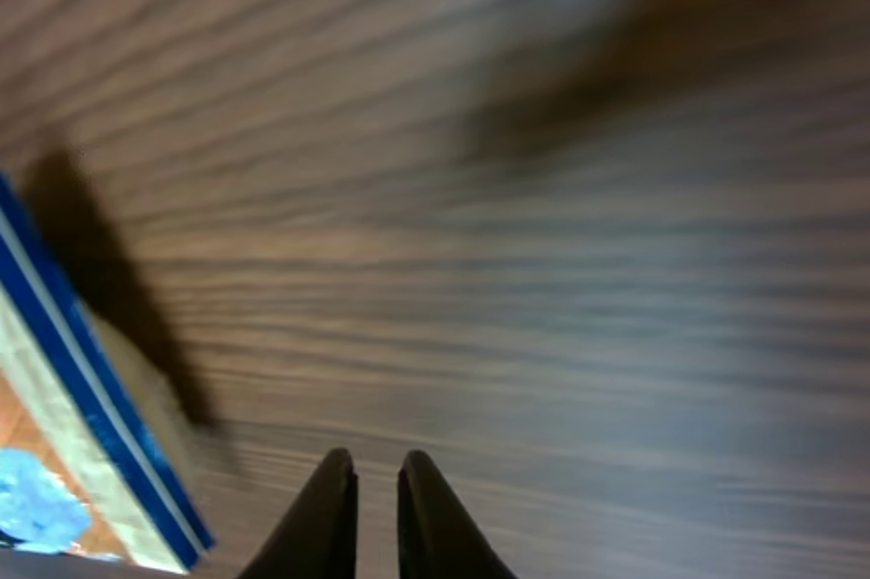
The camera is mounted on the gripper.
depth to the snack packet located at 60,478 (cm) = 16
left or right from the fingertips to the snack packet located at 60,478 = left
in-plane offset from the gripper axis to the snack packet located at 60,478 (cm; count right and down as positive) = [-9, 5]
